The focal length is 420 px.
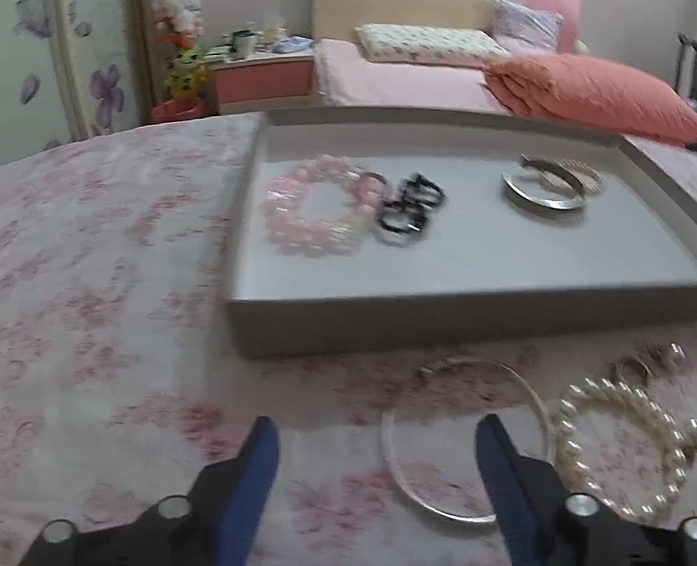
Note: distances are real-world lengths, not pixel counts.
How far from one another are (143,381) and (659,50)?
334.2cm

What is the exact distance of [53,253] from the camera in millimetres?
233

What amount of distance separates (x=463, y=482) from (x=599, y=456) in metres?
0.062

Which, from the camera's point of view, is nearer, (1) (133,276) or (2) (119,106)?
(1) (133,276)

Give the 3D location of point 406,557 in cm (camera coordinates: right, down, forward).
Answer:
(1.8, 9.0, 11.6)

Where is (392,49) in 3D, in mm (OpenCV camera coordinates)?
(170, -1003, 1596)

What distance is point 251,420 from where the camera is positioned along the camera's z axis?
0.507 feet

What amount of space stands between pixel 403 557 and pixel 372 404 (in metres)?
0.062

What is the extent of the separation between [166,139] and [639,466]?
421 millimetres

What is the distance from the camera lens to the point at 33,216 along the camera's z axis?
0.887 feet

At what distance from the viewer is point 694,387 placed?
0.161 metres

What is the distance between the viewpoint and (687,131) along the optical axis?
41.04 inches

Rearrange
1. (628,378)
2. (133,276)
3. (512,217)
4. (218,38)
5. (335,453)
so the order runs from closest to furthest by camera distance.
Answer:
1. (335,453)
2. (628,378)
3. (133,276)
4. (512,217)
5. (218,38)

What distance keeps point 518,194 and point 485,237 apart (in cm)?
5.5

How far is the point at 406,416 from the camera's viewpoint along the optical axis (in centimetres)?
15.7

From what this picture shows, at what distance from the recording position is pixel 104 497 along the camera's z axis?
12.6 cm

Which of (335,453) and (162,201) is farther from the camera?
(162,201)

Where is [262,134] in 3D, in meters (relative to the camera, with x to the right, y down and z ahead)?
(-0.063, -0.108, 0.289)

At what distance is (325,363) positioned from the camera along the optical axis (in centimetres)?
17.5

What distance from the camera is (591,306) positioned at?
17.2 cm

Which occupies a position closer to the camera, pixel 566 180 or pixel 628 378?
pixel 628 378

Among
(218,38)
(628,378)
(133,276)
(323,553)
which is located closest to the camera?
(323,553)

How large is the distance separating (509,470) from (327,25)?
7.279 ft
